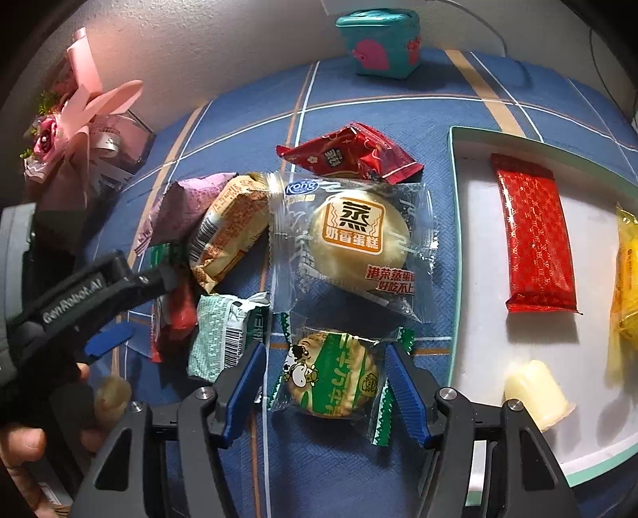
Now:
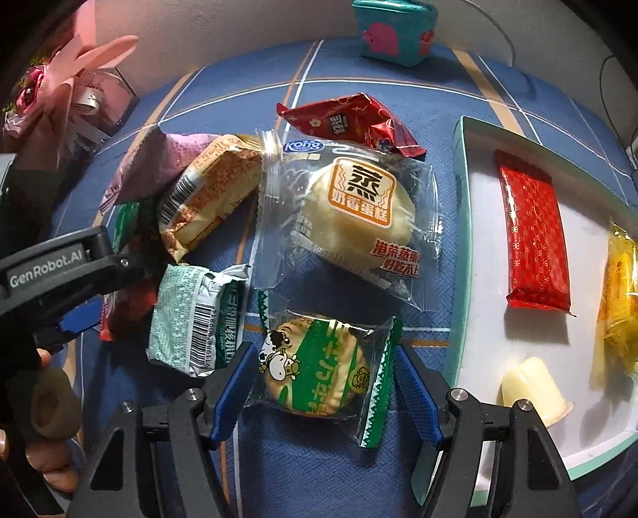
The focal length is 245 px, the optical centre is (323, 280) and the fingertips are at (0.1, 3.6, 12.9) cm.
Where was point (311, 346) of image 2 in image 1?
[327, 357]
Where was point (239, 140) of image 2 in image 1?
[250, 181]
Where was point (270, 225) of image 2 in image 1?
[282, 259]
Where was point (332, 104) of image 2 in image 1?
[324, 141]
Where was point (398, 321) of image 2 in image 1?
[407, 331]
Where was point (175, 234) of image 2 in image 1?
[204, 269]
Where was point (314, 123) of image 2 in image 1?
[311, 160]
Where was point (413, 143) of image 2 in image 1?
[408, 162]
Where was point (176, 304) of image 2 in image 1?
[209, 329]
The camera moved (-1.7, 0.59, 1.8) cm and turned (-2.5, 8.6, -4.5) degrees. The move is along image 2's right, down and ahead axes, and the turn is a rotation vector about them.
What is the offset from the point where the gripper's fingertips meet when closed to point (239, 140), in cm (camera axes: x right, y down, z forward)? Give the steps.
In image 1: (250, 181)
Lens distortion: too large to triangulate
Estimated depth ≈ 13.0 cm
Right of the camera ≈ -5.3 cm
Down from the camera ≈ -8.8 cm
From the fingertips = (right, down, depth) - fingertips = (-5.3, -8.8, 13.0) - (0.1, 3.6, 12.9) = (-5.4, -12.4, 0.1) cm
Between the fingers? no
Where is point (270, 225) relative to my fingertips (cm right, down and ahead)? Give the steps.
In image 1: (282, 259)
Lens distortion: small
With the camera's turn undone = (282, 259) rotated by (2.5, -8.6, 4.5) degrees = (245, 242)
Shift in x = 245 - 270 = -25 px
Pixels from centre = 245 - 323 = -78 px
Depth = (focal length · move right - pixels from centre · move ahead) / shift = (245 · (-1.7) - (-78) · 1.8) / (-25) = (-416.5 - (-140.4)) / (-25) = -276.1 / (-25) = 11.0 cm
Right of the camera = (x - centre x) · depth / focal length = (270 - 323) · 11.0 / 245 = -2.4 cm
Down from the camera = (y - centre y) · depth / focal length = (225 - 280) · 11.0 / 245 = -2.5 cm
From the fingertips = (right, down, depth) - fingertips = (-2.4, -2.5, 11.0) - (0.1, 3.6, 12.9) = (-2.5, -6.1, -1.9) cm
Between the fingers? no
